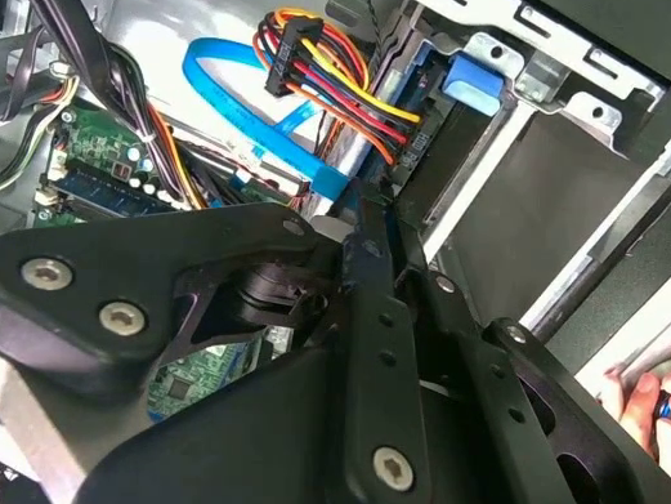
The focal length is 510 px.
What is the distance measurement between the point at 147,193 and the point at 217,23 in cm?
10.9

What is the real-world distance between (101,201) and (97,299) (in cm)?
25.5

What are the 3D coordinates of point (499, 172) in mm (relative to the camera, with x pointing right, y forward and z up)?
(98, 304, 48)

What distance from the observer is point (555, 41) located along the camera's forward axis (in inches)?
5.12

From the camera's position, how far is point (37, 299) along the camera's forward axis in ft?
0.217

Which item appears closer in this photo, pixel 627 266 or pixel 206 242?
pixel 206 242

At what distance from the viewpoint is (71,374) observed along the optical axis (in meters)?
0.066

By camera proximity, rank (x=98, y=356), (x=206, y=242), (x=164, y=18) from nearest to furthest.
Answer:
(x=98, y=356) → (x=206, y=242) → (x=164, y=18)

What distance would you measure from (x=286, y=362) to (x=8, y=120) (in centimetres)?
23.0

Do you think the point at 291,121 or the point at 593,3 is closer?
the point at 593,3

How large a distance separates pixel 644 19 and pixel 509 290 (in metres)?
0.127

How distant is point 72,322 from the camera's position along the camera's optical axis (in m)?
0.066

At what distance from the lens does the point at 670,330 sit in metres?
0.379

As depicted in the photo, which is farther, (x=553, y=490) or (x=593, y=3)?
(x=593, y=3)

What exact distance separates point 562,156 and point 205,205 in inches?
7.13

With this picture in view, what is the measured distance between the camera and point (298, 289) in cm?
11.2

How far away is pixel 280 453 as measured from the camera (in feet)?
0.219

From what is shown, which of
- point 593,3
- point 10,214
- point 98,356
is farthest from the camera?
point 10,214

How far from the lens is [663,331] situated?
38.1 cm

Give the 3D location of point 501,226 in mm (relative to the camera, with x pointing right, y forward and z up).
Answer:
(87, 268, 14)

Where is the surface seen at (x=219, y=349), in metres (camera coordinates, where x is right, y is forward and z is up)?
(-0.087, 0.386, -0.073)

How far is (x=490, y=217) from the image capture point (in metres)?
0.289

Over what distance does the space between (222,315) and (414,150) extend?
0.078 m
